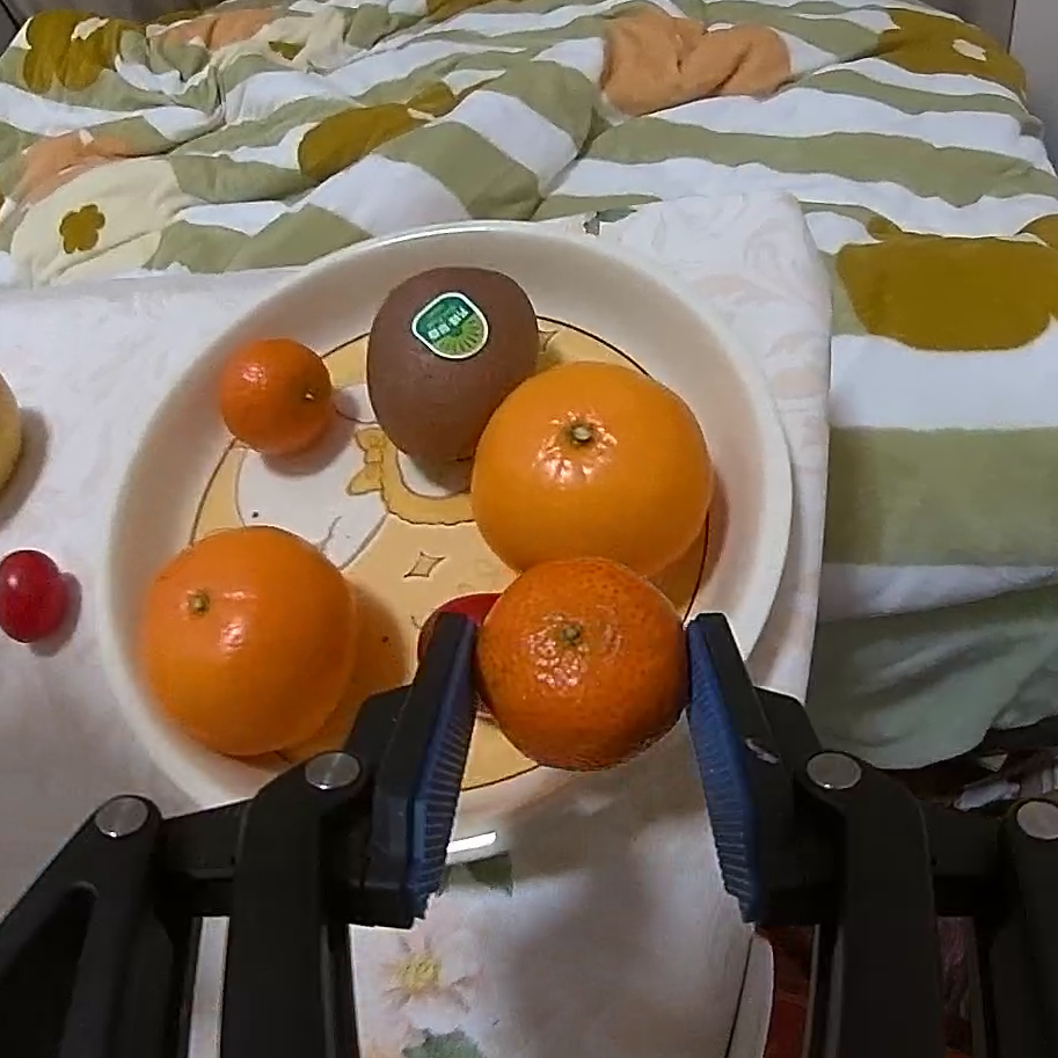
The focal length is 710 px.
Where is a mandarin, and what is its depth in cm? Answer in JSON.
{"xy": [579, 678], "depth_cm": 10.3}
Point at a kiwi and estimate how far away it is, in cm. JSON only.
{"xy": [451, 373], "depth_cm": 18.9}
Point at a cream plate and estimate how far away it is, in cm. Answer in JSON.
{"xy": [165, 424], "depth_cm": 20.8}
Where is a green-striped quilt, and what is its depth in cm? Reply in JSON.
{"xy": [517, 85], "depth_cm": 62.0}
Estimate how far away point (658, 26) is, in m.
0.698
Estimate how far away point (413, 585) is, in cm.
19.5
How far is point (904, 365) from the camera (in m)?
0.363
